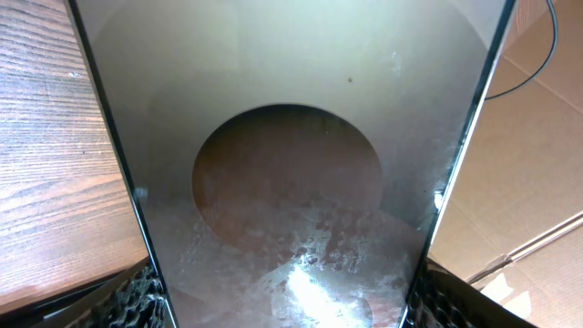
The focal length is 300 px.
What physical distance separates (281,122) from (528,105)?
38.92 inches

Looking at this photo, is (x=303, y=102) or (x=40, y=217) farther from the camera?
(x=40, y=217)

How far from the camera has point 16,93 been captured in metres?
0.158

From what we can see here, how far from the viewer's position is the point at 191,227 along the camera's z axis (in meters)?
0.087

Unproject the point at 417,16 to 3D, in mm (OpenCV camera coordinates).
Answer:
(28, -32, 64)

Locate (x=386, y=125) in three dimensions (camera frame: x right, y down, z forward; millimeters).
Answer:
(24, -10, 77)

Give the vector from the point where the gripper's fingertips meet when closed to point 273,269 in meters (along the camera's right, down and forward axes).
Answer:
(-0.005, 0.001, 0.004)

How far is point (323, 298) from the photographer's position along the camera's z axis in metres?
0.105

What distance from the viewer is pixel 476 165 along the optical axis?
0.891 meters

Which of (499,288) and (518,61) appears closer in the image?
(518,61)

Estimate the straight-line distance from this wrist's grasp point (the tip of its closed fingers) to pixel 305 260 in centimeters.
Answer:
0.7

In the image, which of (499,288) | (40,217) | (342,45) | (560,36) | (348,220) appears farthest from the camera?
(499,288)

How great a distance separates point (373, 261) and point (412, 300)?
1.5cm

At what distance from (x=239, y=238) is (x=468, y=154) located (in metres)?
0.984

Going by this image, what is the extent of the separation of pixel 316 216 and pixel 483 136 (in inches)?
38.10

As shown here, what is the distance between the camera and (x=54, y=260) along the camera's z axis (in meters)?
0.287

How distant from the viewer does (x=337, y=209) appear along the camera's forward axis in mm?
89

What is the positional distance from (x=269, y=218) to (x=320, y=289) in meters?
0.035

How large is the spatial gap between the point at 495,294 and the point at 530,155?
44.0 cm

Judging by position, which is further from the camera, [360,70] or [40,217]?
[40,217]

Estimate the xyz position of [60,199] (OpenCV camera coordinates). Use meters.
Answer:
(-0.185, 0.028, 0.234)

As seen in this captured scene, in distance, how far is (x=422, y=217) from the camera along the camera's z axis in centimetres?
8.8

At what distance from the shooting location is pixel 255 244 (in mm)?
94

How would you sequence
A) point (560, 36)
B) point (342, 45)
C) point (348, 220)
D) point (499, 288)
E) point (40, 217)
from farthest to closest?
point (499, 288), point (560, 36), point (40, 217), point (348, 220), point (342, 45)

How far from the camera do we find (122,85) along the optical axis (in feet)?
0.239

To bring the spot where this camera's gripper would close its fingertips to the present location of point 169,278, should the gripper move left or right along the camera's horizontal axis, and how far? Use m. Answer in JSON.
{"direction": "left", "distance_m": 0.038}

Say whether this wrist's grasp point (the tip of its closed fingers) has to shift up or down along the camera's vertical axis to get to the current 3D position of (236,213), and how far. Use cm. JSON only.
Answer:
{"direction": "up", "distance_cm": 1.9}
